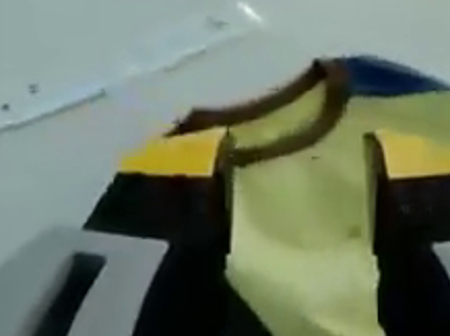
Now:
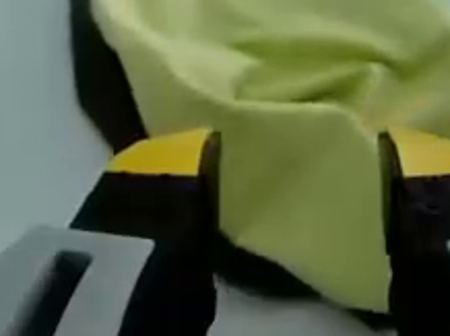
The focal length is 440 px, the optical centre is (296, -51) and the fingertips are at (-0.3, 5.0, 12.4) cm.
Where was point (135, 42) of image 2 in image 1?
[255, 266]
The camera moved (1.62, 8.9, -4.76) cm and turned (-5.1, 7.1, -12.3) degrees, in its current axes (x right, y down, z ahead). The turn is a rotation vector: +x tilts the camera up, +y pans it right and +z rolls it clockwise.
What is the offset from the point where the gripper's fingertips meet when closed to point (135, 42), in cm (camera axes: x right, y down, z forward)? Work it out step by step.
Same point in image 1: (255, 266)
Lens distortion: too large to triangulate
Depth: about 21.6 cm
Right of the camera: about -8.4 cm
Down from the camera: about 4.9 cm
From the fingertips = (right, down, depth) - fingertips = (-8.4, 4.9, 21.6) - (-0.3, 5.0, 12.4) = (-8.1, -0.1, 9.2) cm
Would the fingertips close on that exact spot? no
